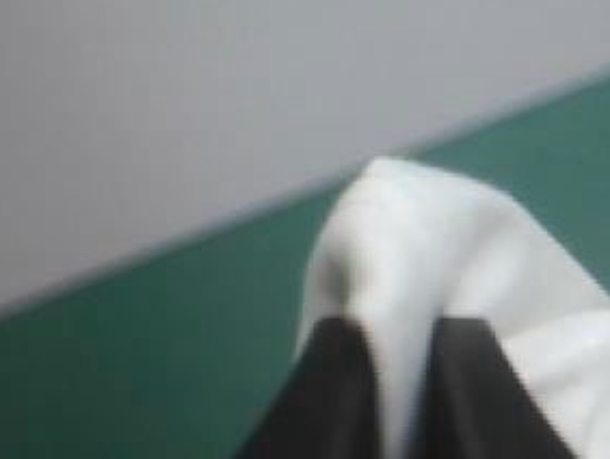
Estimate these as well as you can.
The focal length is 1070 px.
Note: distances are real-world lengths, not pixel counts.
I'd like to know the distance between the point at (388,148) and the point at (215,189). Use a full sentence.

As the crow flies, the point at (388,148) to the point at (215,189) is 3.9 inches.

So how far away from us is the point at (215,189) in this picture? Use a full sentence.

Seen from the camera, the point at (215,189) lies at a depth of 23.5 inches.

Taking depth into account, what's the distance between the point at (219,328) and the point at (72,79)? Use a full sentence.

A straight line from the point at (219,328) to the point at (72,79) would be 5.9 inches long.

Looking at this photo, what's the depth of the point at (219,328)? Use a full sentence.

In this image, the depth of the point at (219,328) is roughly 22.0 inches.

